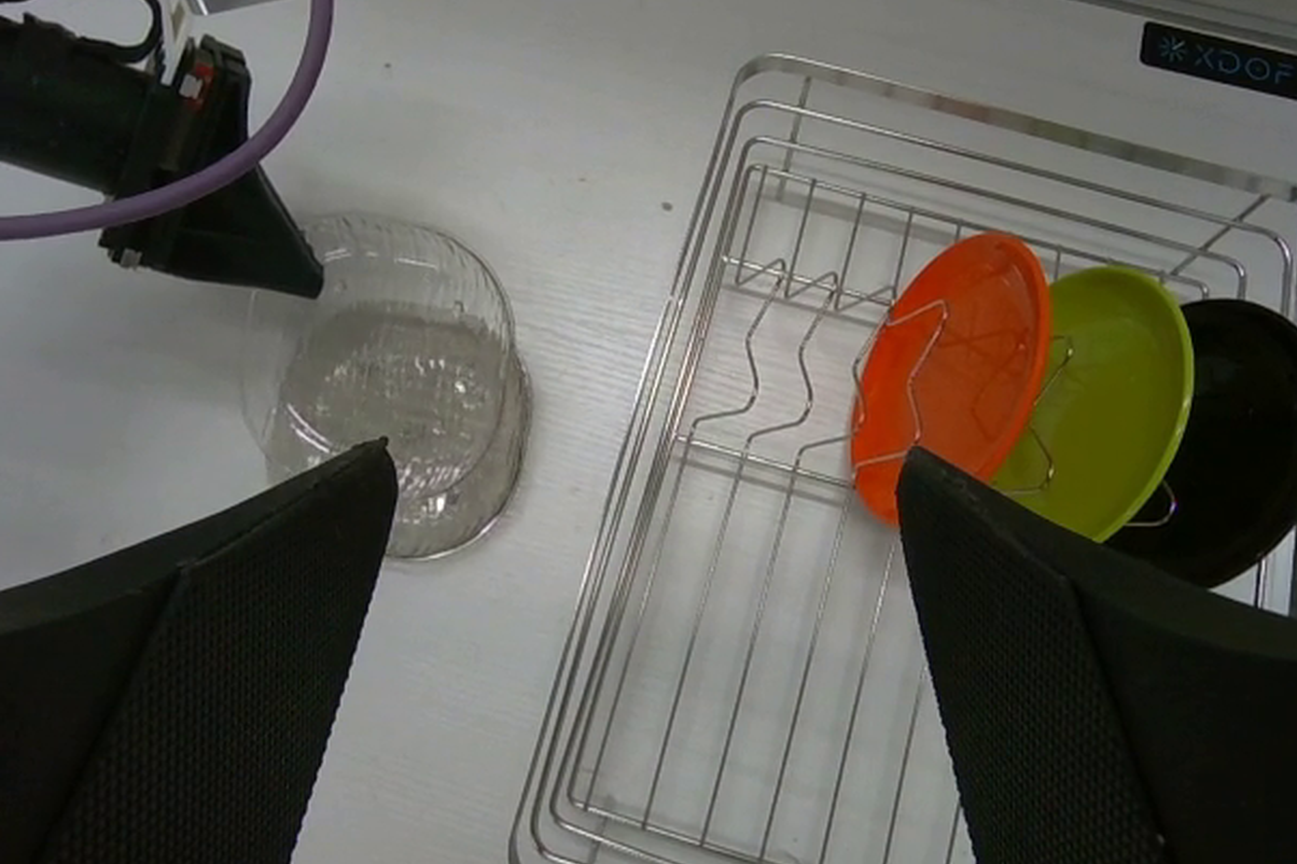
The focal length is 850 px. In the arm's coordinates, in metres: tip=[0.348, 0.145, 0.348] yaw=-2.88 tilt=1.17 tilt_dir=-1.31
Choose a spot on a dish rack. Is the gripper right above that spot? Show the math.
Dish rack: at (744, 725)
Going straight down, the gripper lands at: (674, 566)
Gap right in the image ≈ 0.038 m
Gap up in the image ≈ -0.083 m
Image right, in the arm's axes = (cos(yaw), sin(yaw)) = (cos(-2.88), sin(-2.88)) = (-0.966, -0.259)
Image up, in the arm's axes = (-sin(yaw), cos(yaw)) = (0.259, -0.966)
Move = gap right * image right + gap up * image up = 0.038 * (-0.966, -0.259) + (-0.083) * (0.259, -0.966) = (-0.058, 0.070) m
New position = tip + move = (0.348, 0.145) + (-0.058, 0.070) = (0.290, 0.215) m
Length of the move = sqrt((-0.058)^2 + 0.070^2) = 0.091 m
Lined up (within 0.02 m)? 0.091 >= 0.02, so no
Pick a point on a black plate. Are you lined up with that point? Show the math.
Black plate: at (1254, 444)
Going straight down, the gripper lands at: (674, 566)
Gap right in the image ≈ 0.256 m
Gap up in the image ≈ 0.046 m
Image right, in the arm's axes = (cos(yaw), sin(yaw)) = (cos(-2.88), sin(-2.88)) = (-0.966, -0.259)
Image up, in the arm's axes = (-sin(yaw), cos(yaw)) = (0.259, -0.966)
Move = gap right * image right + gap up * image up = 0.256 * (-0.966, -0.259) + 0.046 * (0.259, -0.966) = (-0.235, -0.111) m
New position = tip + move = (0.348, 0.145) + (-0.235, -0.111) = (0.113, 0.034) m
Length of the move = sqrt((-0.235)^2 + (-0.111)^2) = 0.260 m
Lined up (within 0.02 m)? 0.260 >= 0.02, so no
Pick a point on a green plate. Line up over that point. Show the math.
Green plate: at (1112, 408)
Going straight down, the gripper lands at: (674, 566)
Gap right in the image ≈ 0.201 m
Gap up in the image ≈ 0.066 m
Image right, in the arm's axes = (cos(yaw), sin(yaw)) = (cos(-2.88), sin(-2.88)) = (-0.966, -0.259)
Image up, in the arm's axes = (-sin(yaw), cos(yaw)) = (0.259, -0.966)
Move = gap right * image right + gap up * image up = 0.201 * (-0.966, -0.259) + 0.066 * (0.259, -0.966) = (-0.177, -0.116) m
New position = tip + move = (0.348, 0.145) + (-0.177, -0.116) = (0.171, 0.029) m
Length of the move = sqrt((-0.177)^2 + (-0.116)^2) = 0.212 m
Lined up to begin with (within 0.02 m)? 0.212 >= 0.02, so no
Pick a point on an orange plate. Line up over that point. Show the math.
Orange plate: at (968, 328)
Going straight down, the gripper lands at: (674, 566)
Gap right in the image ≈ 0.144 m
Gap up in the image ≈ 0.109 m
Image right, in the arm's axes = (cos(yaw), sin(yaw)) = (cos(-2.88), sin(-2.88)) = (-0.966, -0.259)
Image up, in the arm's axes = (-sin(yaw), cos(yaw)) = (0.259, -0.966)
Move = gap right * image right + gap up * image up = 0.144 * (-0.966, -0.259) + 0.109 * (0.259, -0.966) = (-0.111, -0.143) m
New position = tip + move = (0.348, 0.145) + (-0.111, -0.143) = (0.237, 0.002) m
Length of the move = sqrt((-0.111)^2 + (-0.143)^2) = 0.181 m
Lined up to begin with (within 0.02 m)? 0.181 >= 0.02, so no
